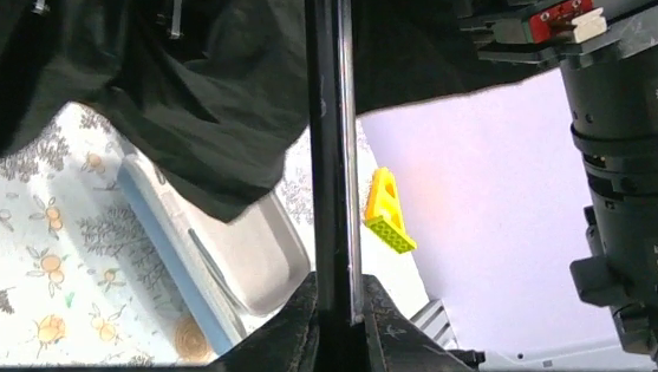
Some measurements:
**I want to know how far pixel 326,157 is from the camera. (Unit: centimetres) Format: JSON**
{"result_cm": 10.2}

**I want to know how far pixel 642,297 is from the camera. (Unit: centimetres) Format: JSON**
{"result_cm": 19.0}

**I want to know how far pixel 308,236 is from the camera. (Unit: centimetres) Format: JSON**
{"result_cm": 60.8}

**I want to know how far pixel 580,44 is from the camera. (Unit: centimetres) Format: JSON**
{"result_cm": 13.5}

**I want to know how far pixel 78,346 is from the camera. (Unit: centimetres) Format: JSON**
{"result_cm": 33.6}

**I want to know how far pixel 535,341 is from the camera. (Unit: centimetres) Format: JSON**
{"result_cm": 78.9}

